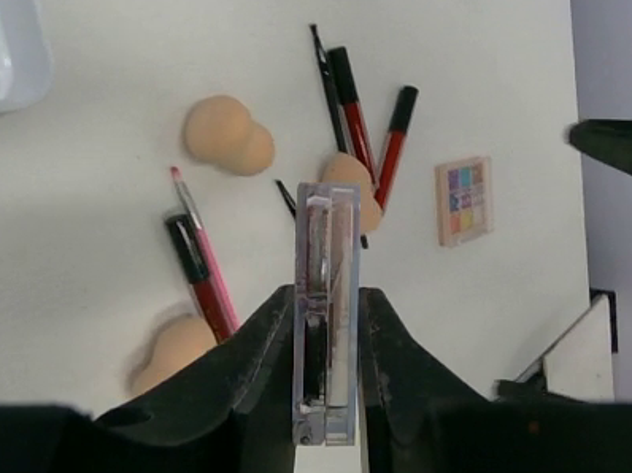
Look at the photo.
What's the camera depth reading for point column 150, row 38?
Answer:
32.7 centimeters.
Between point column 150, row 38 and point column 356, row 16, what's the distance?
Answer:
16.3 centimeters.
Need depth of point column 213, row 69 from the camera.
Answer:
35.6 centimeters.
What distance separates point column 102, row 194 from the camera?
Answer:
31.8 centimeters.
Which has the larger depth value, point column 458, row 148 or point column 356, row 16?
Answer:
Point column 458, row 148.
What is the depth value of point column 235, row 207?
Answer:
37.5 centimeters.
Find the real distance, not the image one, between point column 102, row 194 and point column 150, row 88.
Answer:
6.1 centimeters.
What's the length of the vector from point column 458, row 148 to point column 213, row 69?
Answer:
25.2 centimeters.
